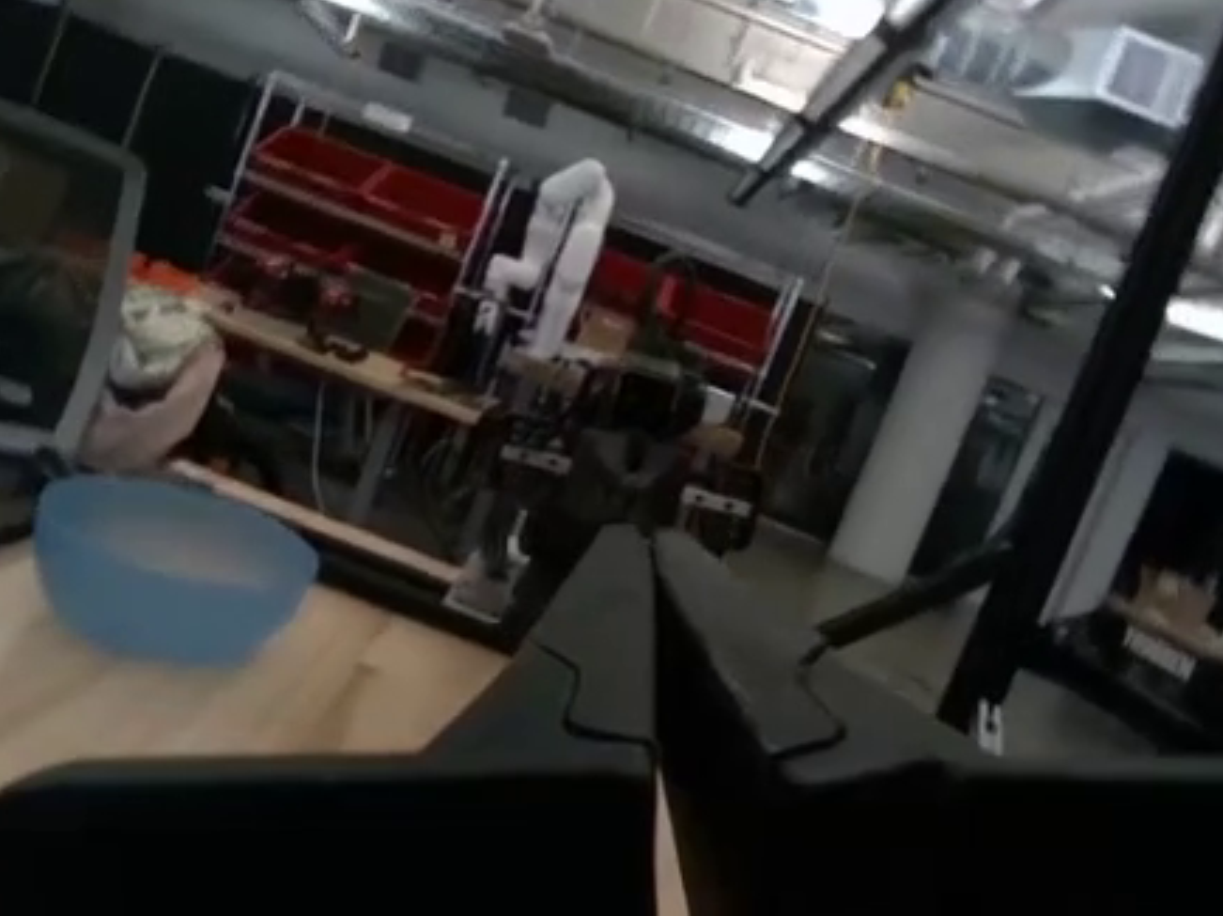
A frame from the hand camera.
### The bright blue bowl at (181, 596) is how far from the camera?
20.5 in

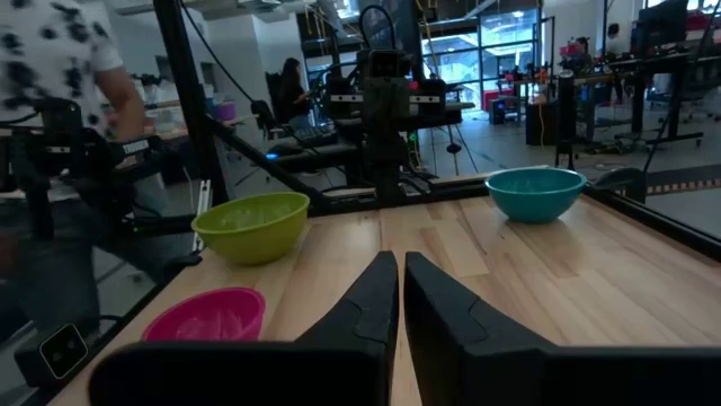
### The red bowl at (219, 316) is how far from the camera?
16.2 in

